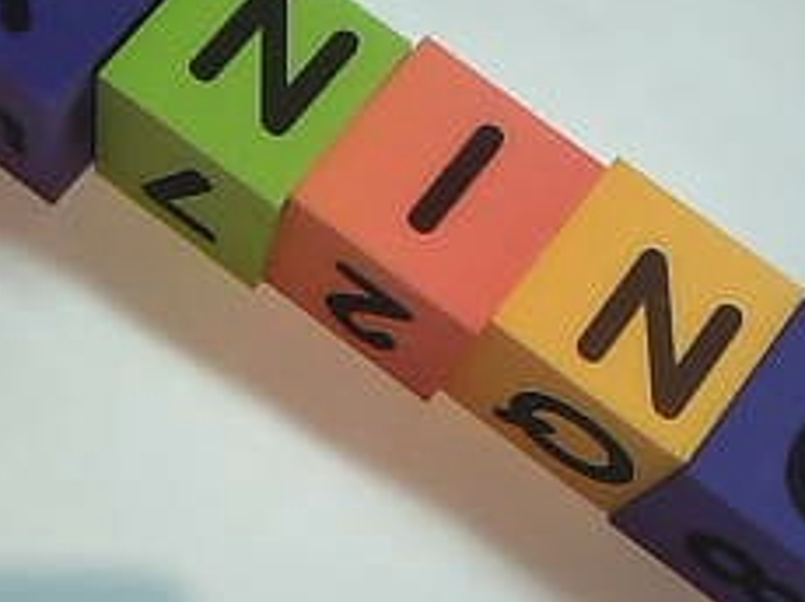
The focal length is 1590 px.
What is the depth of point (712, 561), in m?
0.349
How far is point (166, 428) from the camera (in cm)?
37.1
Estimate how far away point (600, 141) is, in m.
0.404
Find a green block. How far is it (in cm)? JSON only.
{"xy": [260, 61], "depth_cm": 33.1}
